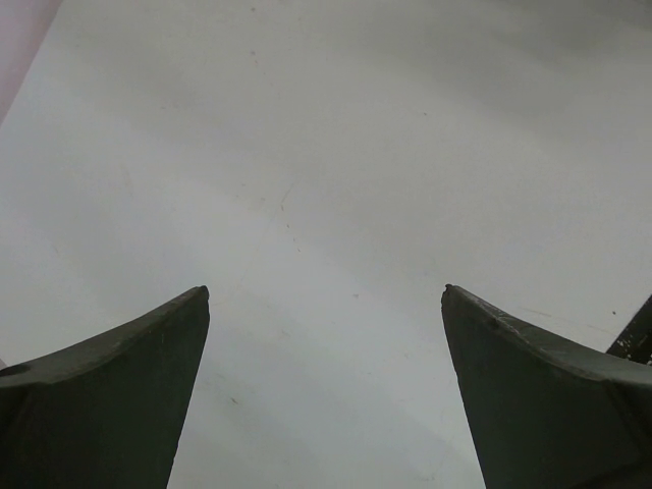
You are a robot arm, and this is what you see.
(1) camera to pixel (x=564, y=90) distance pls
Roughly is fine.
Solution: 333 mm.
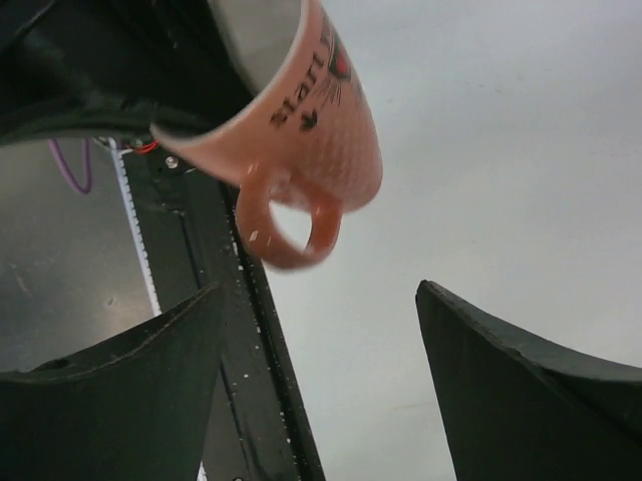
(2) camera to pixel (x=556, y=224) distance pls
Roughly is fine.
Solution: 406 mm.
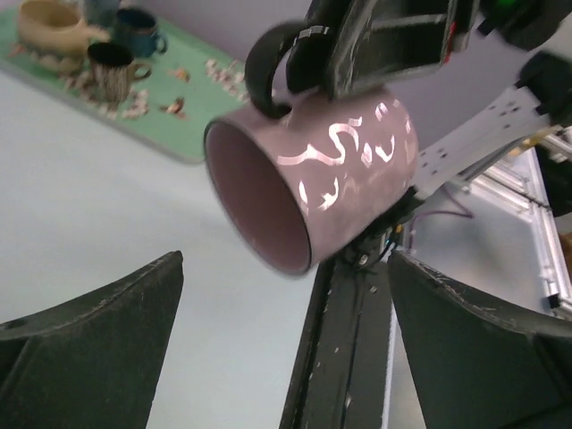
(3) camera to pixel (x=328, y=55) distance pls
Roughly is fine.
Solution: 154 mm.
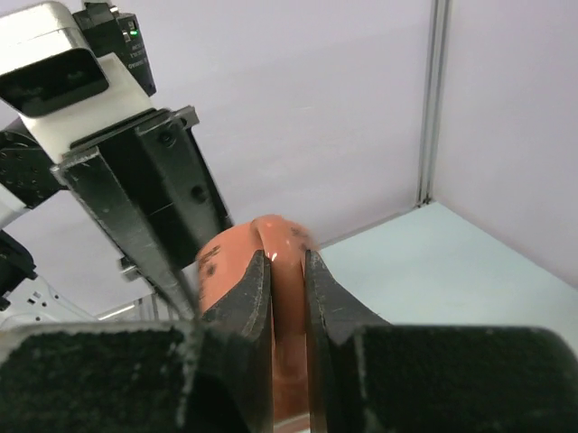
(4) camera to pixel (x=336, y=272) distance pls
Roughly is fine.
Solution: 797 mm.
